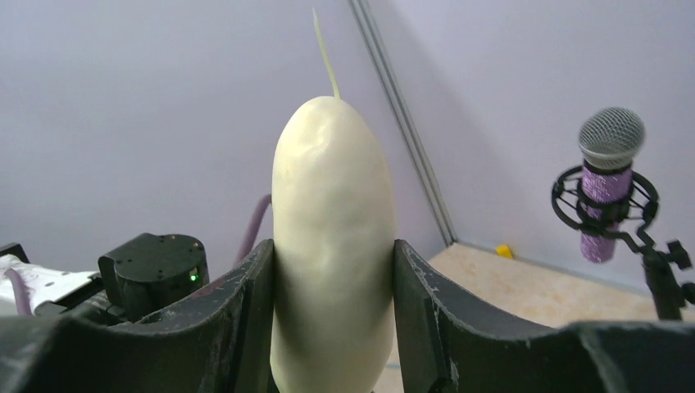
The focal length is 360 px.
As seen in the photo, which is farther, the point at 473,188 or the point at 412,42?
the point at 473,188

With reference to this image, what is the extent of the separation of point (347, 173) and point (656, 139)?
52.8 cm

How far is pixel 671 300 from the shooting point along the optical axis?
337mm

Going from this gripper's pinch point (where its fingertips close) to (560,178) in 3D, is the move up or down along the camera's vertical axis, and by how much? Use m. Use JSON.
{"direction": "up", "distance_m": 0.044}

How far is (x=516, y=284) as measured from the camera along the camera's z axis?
2.259 feet

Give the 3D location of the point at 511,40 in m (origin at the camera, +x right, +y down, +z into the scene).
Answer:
(0.265, -0.256, 0.568)

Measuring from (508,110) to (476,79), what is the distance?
3.36 inches

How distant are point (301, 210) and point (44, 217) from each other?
768 millimetres

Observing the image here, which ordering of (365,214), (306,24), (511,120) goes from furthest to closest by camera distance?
(306,24) > (511,120) > (365,214)

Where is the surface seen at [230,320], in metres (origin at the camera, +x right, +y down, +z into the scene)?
(-0.025, 0.026, 0.076)

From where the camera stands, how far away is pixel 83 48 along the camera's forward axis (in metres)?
0.655

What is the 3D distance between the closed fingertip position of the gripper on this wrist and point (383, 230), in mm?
28

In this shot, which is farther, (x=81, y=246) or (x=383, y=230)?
(x=81, y=246)

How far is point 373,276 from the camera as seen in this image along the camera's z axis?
0.412 feet

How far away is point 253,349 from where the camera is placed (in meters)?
0.089

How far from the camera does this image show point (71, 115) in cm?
65.8

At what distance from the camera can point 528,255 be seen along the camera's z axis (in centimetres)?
76.9

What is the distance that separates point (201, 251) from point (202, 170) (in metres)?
0.564

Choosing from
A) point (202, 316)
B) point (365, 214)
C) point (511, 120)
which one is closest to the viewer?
point (202, 316)

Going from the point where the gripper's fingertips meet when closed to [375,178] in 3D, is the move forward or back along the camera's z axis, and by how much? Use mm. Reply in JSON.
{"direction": "back", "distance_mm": 21}

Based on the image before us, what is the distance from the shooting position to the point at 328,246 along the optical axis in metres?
0.121

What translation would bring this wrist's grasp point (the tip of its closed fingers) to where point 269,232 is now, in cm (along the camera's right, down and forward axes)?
(-17.7, 5.6, 66.7)

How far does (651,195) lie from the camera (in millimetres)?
362

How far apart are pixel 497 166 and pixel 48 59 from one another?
2.877ft

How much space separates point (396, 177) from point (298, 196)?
83.1 cm

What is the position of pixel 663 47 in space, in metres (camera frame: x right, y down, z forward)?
(0.366, -0.176, 0.406)

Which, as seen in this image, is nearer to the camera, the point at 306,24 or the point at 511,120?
the point at 511,120
